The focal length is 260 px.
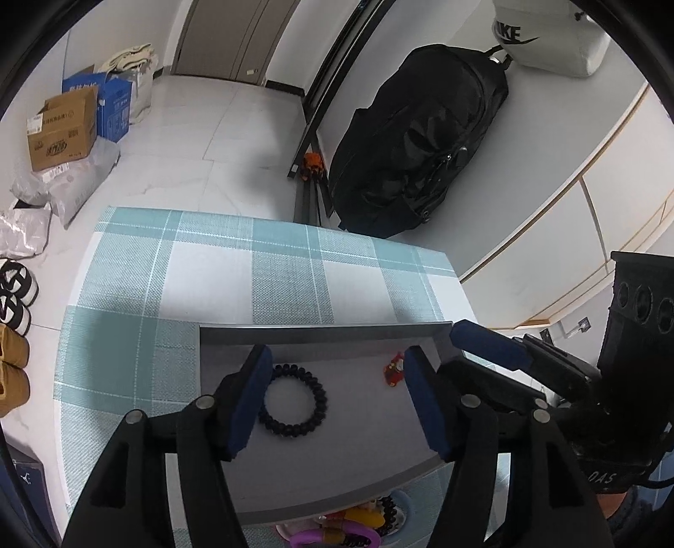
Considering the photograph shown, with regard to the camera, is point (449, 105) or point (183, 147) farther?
point (183, 147)

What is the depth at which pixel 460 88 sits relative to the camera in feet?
0.90

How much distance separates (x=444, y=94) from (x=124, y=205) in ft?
3.01

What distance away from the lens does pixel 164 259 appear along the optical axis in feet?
0.59

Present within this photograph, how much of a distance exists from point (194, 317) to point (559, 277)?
2.919 ft

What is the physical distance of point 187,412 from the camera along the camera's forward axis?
0.217 feet

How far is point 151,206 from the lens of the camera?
0.66 meters

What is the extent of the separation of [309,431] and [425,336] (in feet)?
0.39

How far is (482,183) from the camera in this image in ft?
1.29

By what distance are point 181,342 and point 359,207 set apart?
16.32 inches

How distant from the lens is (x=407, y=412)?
19.8 cm

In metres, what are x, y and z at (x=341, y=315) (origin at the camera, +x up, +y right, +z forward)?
(-0.025, 0.004, 0.231)

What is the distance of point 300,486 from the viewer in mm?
131

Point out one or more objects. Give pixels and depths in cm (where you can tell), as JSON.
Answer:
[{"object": "black coiled bracelet", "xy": [293, 401]}, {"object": "small red charm", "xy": [394, 369], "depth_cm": 20.5}, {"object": "shallow grey tray", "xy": [320, 331]}]

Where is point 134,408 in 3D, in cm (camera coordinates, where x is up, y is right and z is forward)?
(-7.6, -12.7, 11.4)

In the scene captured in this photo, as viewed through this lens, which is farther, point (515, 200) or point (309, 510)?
point (515, 200)

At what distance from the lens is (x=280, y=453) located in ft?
0.46

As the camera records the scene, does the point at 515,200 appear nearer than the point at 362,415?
No
